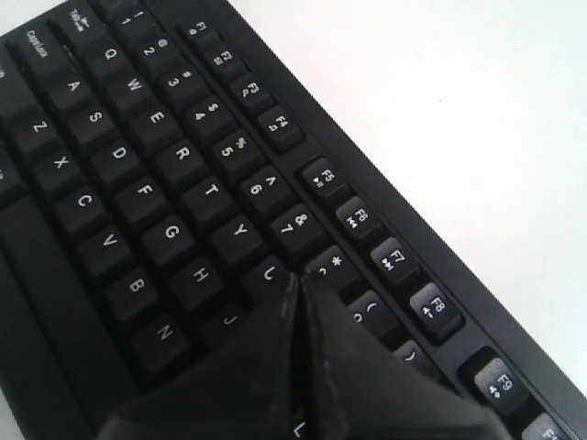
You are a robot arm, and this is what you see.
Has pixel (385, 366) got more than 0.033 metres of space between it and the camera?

yes

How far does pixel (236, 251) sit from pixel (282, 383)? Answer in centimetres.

8.9 centimetres

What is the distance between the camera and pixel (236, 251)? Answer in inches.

6.0 inches

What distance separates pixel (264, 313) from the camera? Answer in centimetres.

9.0 centimetres

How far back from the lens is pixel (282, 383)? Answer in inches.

2.5 inches

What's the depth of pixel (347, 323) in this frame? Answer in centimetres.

8.7 centimetres

